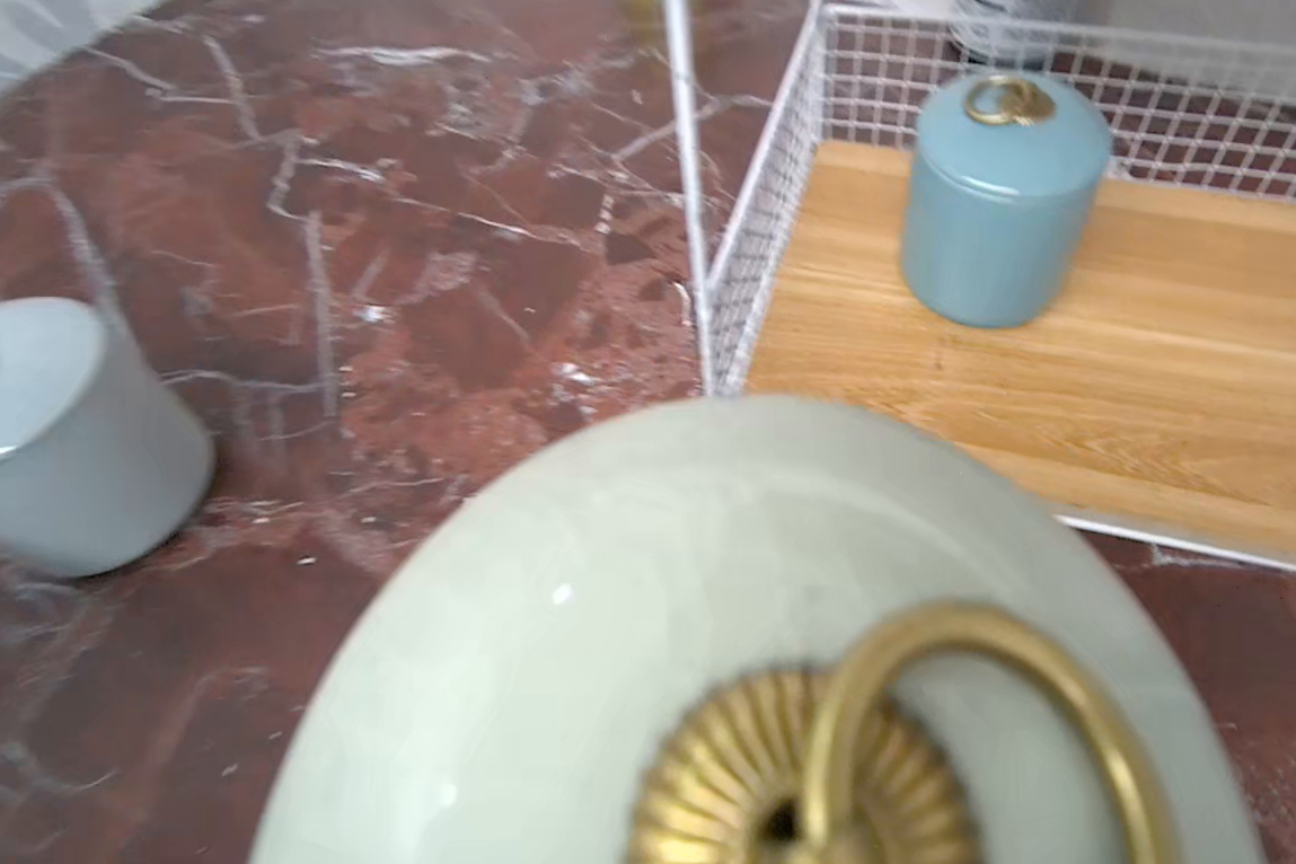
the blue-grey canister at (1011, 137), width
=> Roughly 2.7 inches.
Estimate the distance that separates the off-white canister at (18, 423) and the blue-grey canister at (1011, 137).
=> Around 13.9 inches.
